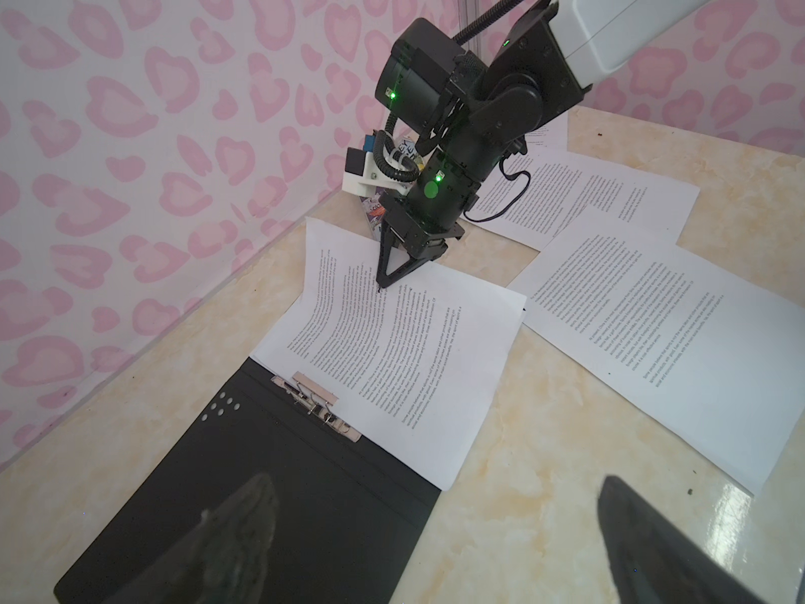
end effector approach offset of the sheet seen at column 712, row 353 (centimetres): 23.3
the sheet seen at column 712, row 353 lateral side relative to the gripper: right
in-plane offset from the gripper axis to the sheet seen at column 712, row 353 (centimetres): right 30.1, then down 11.9
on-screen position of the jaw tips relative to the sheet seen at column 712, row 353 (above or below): below
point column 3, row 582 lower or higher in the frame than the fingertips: lower
